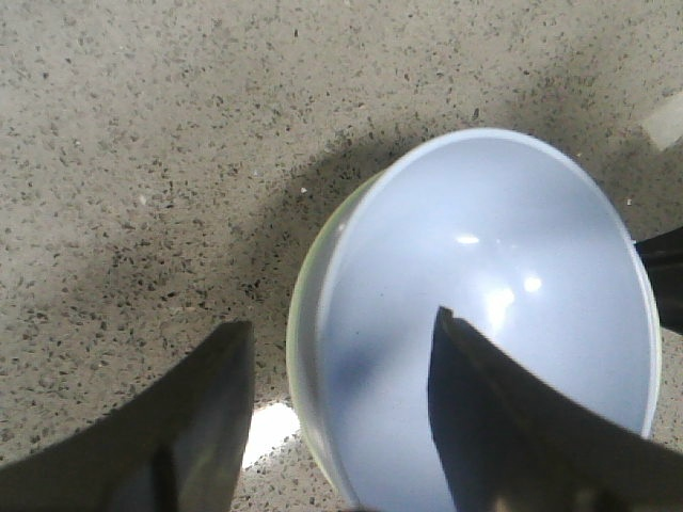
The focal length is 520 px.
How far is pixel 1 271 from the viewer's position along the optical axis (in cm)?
19.4

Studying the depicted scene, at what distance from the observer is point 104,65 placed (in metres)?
0.211

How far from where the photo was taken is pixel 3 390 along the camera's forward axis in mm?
190

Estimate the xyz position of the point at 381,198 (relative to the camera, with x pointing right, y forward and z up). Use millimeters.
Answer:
(14, 185, 12)

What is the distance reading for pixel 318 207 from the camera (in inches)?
8.77

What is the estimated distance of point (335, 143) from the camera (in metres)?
0.228

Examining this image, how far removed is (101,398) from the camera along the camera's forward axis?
0.197m

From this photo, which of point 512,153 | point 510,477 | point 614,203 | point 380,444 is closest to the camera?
point 510,477

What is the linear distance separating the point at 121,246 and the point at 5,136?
59 millimetres

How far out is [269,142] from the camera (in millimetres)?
222

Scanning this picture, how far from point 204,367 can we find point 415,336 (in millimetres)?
140

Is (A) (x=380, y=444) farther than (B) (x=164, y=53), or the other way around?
(B) (x=164, y=53)

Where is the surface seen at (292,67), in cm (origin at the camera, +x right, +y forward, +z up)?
(-2.1, 22.8, 7.1)

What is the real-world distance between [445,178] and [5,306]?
0.549 ft

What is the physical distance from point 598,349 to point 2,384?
22.0 centimetres

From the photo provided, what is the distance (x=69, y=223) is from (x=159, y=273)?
0.038 metres

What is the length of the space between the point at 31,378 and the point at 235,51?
0.491 feet

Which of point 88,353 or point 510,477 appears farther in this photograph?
point 88,353

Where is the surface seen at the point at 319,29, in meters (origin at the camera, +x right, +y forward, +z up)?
(-0.010, 0.232, 0.090)

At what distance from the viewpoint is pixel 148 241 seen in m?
0.207

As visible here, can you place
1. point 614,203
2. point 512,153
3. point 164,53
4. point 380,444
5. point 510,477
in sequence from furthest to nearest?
point 614,203 > point 164,53 > point 380,444 > point 512,153 > point 510,477

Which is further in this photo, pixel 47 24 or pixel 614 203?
pixel 614 203

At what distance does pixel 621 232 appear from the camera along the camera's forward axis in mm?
185
